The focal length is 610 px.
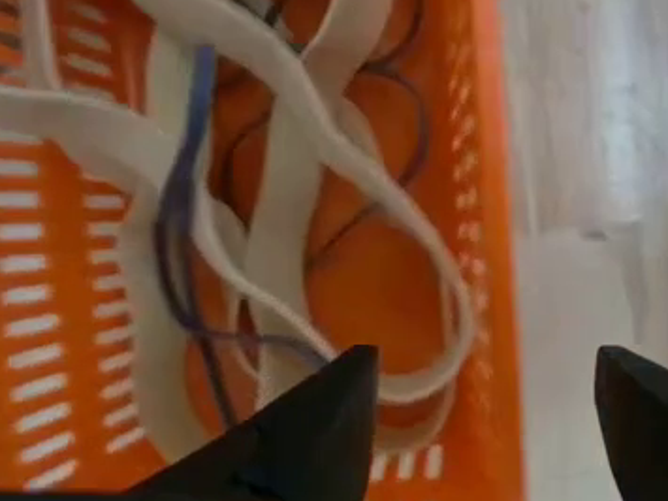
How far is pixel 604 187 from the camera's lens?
0.511ft

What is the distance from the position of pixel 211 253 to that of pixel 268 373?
3.2 cm

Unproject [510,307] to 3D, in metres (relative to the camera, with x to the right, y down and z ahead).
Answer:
(0.033, 0.011, 0.109)

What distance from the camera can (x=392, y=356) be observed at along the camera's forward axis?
0.544 feet

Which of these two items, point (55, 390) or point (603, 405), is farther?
point (55, 390)

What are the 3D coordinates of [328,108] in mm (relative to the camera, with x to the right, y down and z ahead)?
(-1, -33, 145)

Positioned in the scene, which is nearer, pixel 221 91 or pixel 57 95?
pixel 57 95

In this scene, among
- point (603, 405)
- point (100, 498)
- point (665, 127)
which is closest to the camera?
point (100, 498)

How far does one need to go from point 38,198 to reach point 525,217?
0.119 meters

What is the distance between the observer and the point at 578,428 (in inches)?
6.31

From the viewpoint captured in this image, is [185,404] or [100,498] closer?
[100,498]

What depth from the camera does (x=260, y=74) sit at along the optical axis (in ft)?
0.476

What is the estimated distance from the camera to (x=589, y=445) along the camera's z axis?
0.524 feet

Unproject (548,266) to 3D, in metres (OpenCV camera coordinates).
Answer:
(0.059, 0.004, 0.160)

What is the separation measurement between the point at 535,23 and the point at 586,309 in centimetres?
7.8

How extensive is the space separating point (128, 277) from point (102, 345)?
0.018 metres

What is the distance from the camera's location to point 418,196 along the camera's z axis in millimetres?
159

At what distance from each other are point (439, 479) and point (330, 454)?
8.1 cm

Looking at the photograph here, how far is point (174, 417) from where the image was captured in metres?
0.167

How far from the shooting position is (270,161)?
155 mm

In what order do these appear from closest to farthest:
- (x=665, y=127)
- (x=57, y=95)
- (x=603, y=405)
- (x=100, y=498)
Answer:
(x=100, y=498), (x=603, y=405), (x=57, y=95), (x=665, y=127)

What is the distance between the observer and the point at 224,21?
0.456 ft

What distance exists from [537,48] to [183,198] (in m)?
0.099
